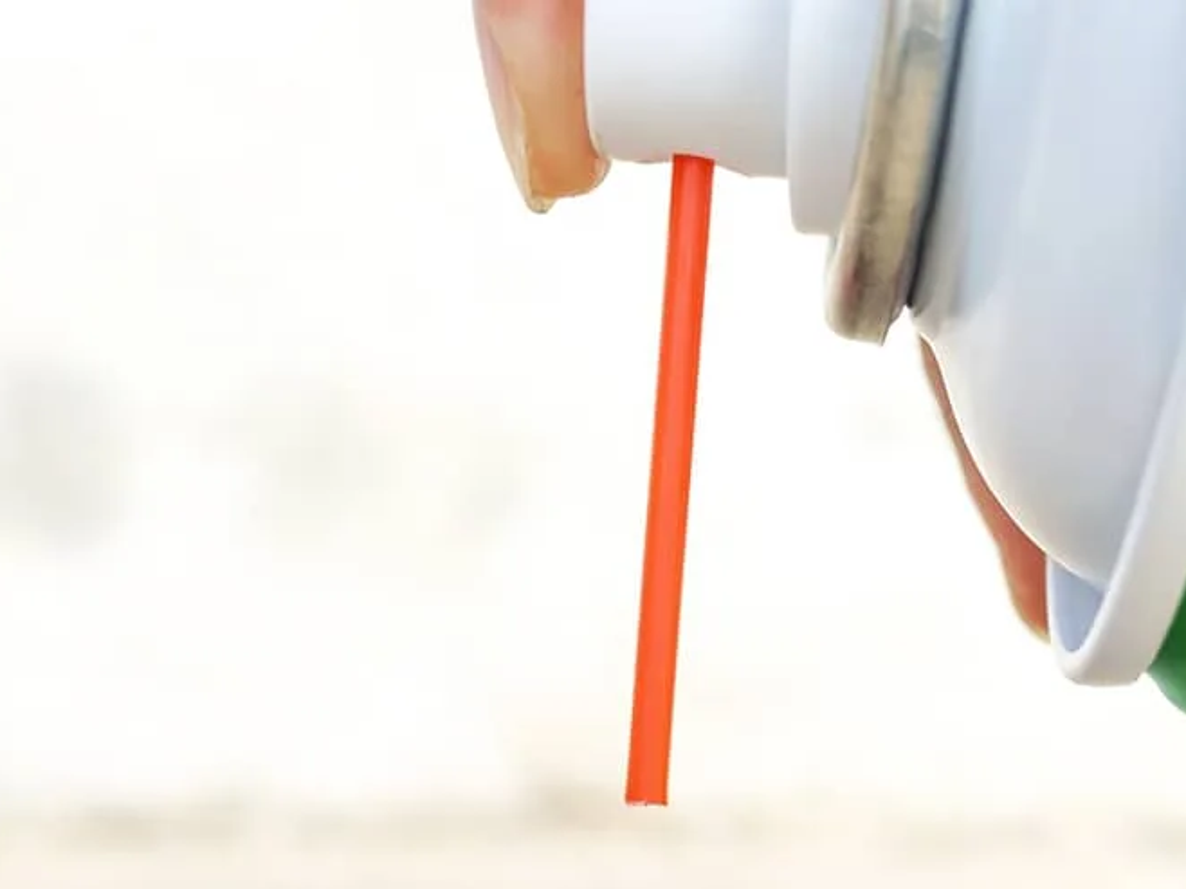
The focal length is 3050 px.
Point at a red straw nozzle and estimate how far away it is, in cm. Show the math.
Position in the image: (669, 480)
Edge pixels: (644, 805), (694, 155)
Apparent size = √((694 - 644)² + (805 - 155)²) = 652 px
Actual size ≈ 4.5 cm
Depth = focal length · actual size / apparent size = 3050 · 4.5 / 652 = 21.1 cm
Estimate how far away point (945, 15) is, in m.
0.191
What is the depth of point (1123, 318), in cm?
18.9
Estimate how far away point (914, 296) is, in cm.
20.7
